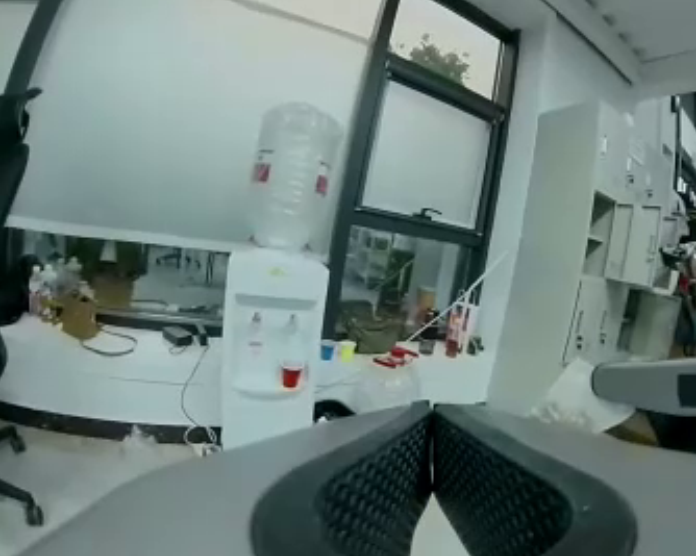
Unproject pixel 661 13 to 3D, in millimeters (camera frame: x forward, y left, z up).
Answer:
(1071, -2112, 1935)

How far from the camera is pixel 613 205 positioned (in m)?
1.252

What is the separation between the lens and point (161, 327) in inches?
56.27

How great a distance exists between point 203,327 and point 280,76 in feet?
4.084

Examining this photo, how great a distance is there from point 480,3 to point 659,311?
2.399 m

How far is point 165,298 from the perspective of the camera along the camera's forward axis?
61.87 inches

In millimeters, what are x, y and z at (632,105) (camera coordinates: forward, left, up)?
(1816, -2447, 1563)

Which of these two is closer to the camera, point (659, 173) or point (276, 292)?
point (276, 292)

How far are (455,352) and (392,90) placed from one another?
1521 millimetres

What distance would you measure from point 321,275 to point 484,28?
2.069 metres

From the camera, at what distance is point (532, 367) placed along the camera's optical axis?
143.2 cm

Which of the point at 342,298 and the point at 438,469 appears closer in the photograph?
the point at 438,469

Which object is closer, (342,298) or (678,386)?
(678,386)

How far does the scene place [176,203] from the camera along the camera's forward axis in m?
1.398

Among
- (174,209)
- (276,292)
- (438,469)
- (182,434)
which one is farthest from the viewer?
(174,209)

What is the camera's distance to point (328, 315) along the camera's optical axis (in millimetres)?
1607

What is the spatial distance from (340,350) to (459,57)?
1.927 m

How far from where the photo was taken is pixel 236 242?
4.966ft

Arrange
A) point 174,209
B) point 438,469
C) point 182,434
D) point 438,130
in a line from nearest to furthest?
point 438,469
point 182,434
point 174,209
point 438,130

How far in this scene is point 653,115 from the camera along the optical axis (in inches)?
77.49

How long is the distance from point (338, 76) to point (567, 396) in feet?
5.745

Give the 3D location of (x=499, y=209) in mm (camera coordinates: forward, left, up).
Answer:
(1786, -938, 436)

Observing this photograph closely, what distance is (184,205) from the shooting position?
1412 millimetres
